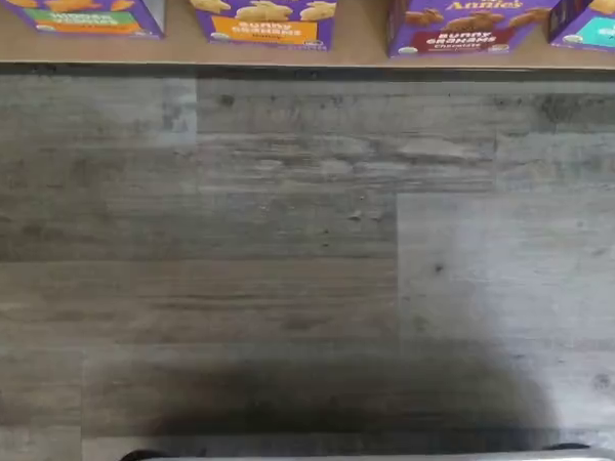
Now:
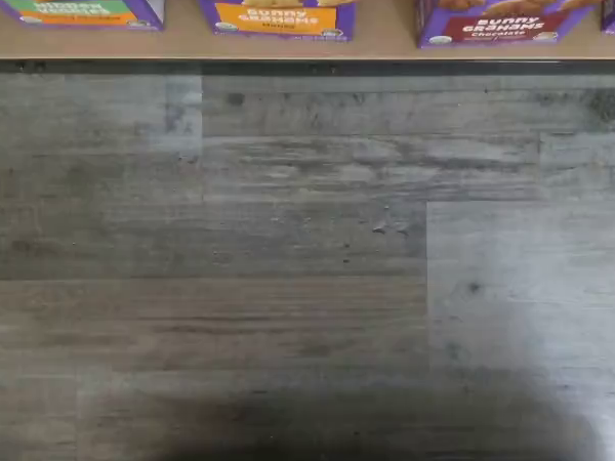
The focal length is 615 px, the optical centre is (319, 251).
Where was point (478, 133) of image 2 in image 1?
[442, 132]
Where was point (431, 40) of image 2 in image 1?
[399, 51]
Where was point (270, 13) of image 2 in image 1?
[259, 26]
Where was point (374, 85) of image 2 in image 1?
[351, 89]
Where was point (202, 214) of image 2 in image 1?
[196, 203]
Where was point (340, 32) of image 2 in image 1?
[321, 42]
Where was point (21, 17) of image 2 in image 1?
[36, 26]
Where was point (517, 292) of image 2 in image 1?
[476, 273]
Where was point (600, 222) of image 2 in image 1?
[548, 212]
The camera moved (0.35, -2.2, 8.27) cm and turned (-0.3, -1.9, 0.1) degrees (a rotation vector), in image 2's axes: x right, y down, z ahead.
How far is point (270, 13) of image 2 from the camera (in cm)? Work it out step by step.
Same point in image 1: (259, 26)
Lens distortion: small
Without the rotation = (259, 26) rotated by (0.3, 1.9, -0.1) degrees = (279, 23)
Disparity in y = 23 - 13 = 10 px
Pixels from centre = 23 - 251 = -228 px
Depth = (focal length * move down - pixels from centre * move ahead) / disparity = (615 * (-2.2) - (-228) * 8.27) / 10 = (-1353 - (-1885.56)) / 10 = 532.56 / 10 = 53.3 cm
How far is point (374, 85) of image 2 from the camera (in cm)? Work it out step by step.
Same point in image 1: (351, 89)
Lens distortion: small
Without the rotation = (351, 89) rotated by (0.3, 1.9, -0.1) degrees = (371, 85)
Disparity in x = 371 - 374 = -3 px, too small to triangulate
Estimated depth: about 68.8 cm
